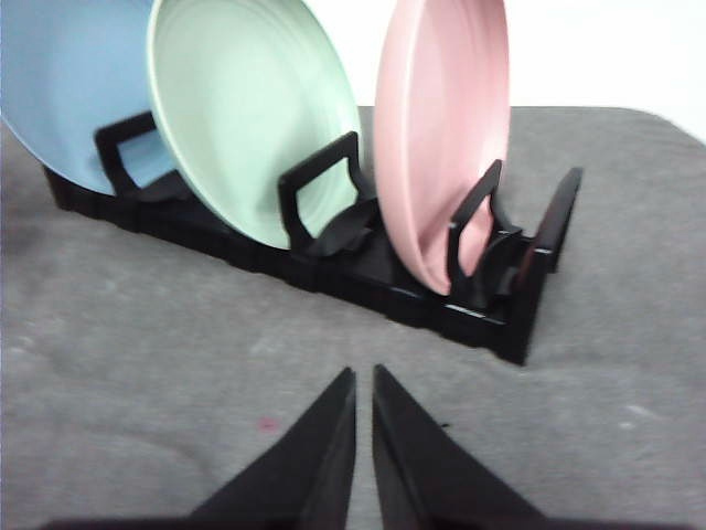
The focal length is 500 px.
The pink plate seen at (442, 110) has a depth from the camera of 33.2 centimeters.
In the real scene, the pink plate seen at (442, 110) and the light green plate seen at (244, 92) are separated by 14.4 centimeters, point to point.
